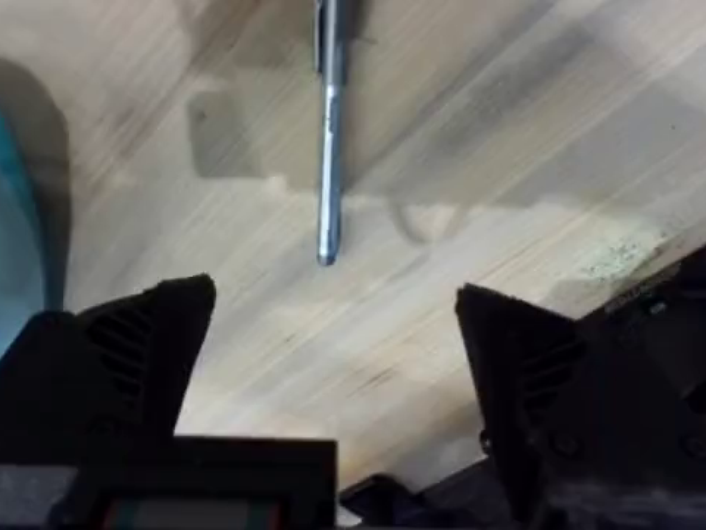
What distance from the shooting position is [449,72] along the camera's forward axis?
241 millimetres

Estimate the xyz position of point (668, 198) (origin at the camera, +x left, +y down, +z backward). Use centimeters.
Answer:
(-15.7, -3.4, -27.5)

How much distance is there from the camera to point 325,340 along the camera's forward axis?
33.4 cm

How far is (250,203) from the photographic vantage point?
0.916 feet

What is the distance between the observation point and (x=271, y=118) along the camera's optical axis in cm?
25.3

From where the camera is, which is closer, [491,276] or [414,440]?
[491,276]

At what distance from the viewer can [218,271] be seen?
0.30 metres

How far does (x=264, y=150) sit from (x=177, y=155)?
0.143 ft

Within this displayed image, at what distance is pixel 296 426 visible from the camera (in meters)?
0.38

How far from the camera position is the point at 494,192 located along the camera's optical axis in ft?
0.90

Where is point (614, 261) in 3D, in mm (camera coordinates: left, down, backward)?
(-141, -2, -298)

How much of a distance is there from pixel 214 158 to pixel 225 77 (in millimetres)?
41

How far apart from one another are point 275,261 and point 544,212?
5.72 inches

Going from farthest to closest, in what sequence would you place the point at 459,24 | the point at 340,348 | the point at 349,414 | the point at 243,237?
the point at 349,414 → the point at 340,348 → the point at 243,237 → the point at 459,24

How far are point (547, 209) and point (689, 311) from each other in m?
0.09

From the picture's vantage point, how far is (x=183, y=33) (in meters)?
0.23

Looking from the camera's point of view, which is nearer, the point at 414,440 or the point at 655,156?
the point at 655,156
